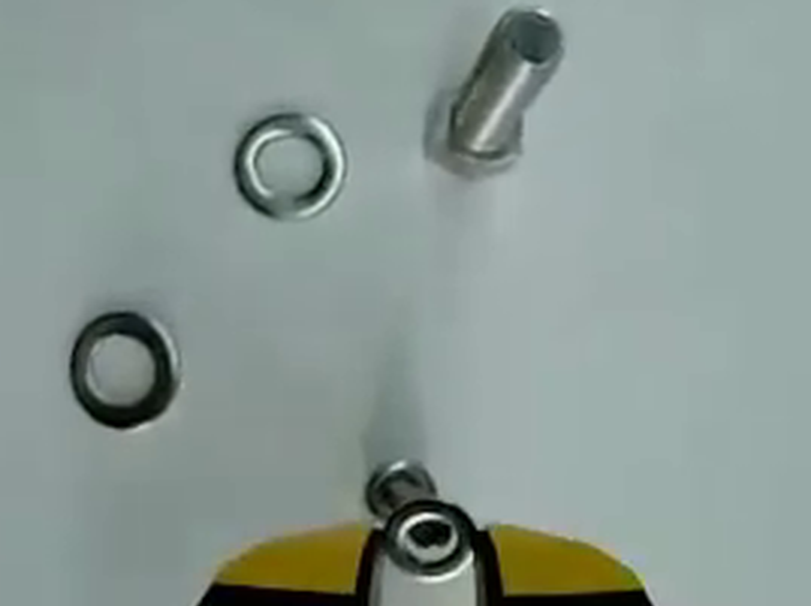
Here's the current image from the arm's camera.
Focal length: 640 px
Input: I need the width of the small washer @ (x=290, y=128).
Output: Something like 3.5 cm.
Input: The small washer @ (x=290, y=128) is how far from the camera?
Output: About 20.4 cm.
